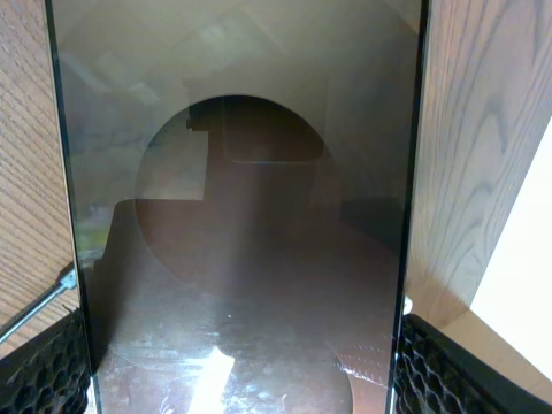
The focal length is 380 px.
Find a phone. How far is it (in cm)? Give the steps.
Position in the image: (238, 102)
Edges: (70, 207), (409, 207)
Size in the image = 409 − 70 = 339 px
Physical size ≈ 8.0 cm
Depth = focal length × physical size / size in the image = 380 × 8.0 / 339 = 9.0 cm
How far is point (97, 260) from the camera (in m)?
0.091
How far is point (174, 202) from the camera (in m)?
0.088
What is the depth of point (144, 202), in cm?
8.8
